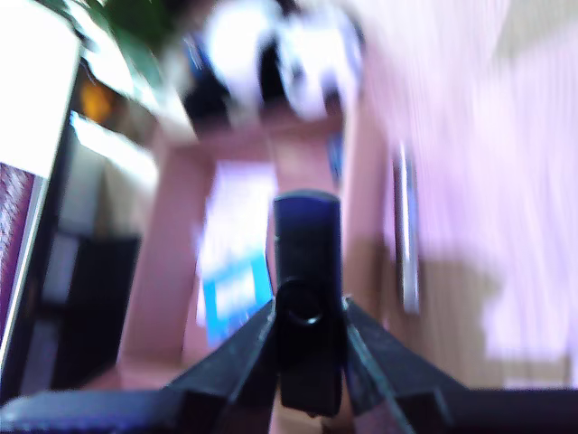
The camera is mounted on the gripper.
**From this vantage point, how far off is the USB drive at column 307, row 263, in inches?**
4.3 in

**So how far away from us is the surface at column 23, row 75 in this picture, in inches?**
14.7 in

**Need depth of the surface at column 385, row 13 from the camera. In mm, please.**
377 mm

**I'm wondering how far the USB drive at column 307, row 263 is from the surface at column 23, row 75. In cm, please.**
39.5 cm

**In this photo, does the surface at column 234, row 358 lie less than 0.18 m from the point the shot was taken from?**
yes

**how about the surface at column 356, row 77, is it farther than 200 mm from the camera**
yes

